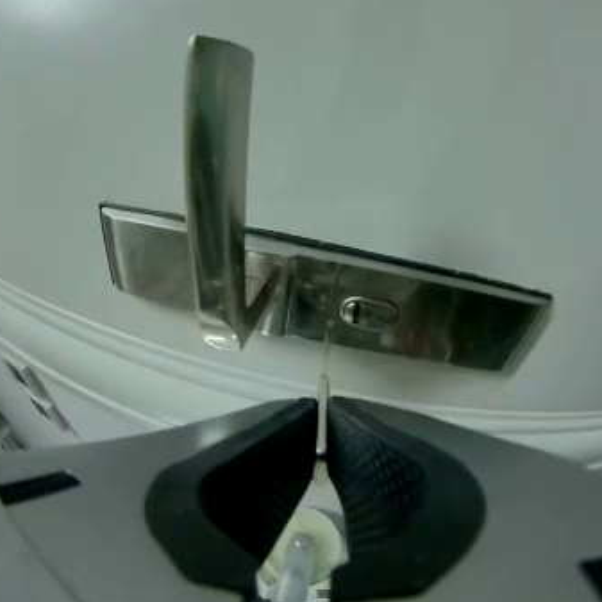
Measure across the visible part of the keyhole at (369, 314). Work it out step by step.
True size ≈ 3.9 cm
Edge pixels: (338, 308), (397, 320)
Size in pixels = √((397 − 338)² + (320 − 308)²) = 60 px
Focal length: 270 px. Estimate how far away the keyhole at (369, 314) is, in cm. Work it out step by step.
Depth = focal length × true size ÷ size in pixels = 270 × 3.9 ÷ 60 = 17.6 cm
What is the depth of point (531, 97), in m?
0.108
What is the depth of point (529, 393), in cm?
19.9
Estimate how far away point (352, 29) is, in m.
0.109
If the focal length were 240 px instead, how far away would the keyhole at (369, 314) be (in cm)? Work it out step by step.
Depth = focal length × true size ÷ size in pixels = 240 × 3.9 ÷ 60 = 15.6 cm
